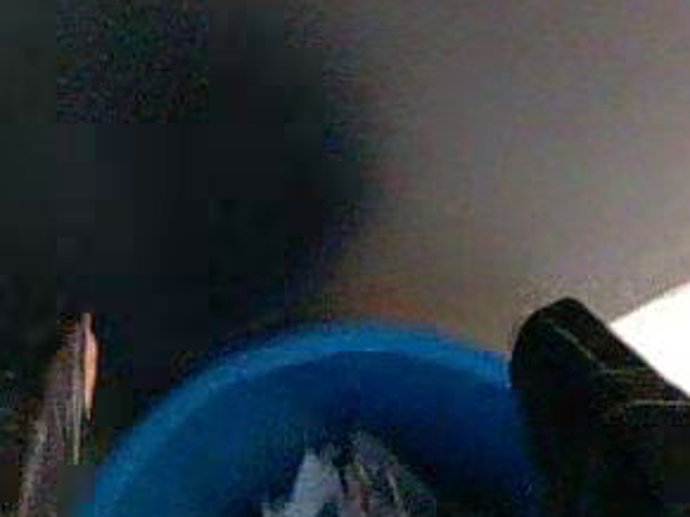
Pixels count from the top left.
Judging from the image, how far is the spot at pixel [17, 432] from the spot at pixel [463, 383] in centimeters?
=> About 39.7 cm
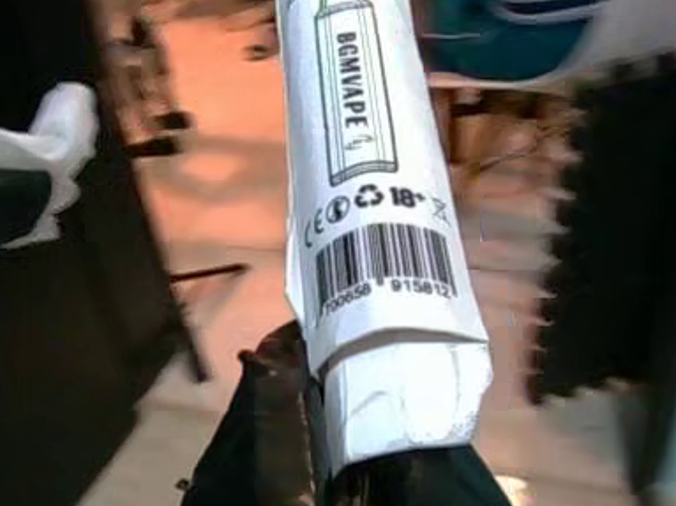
Judging from the image, how far is the spot at pixel [613, 256] from the spot at pixel [472, 327] in centimeters?
=> About 89.7 cm
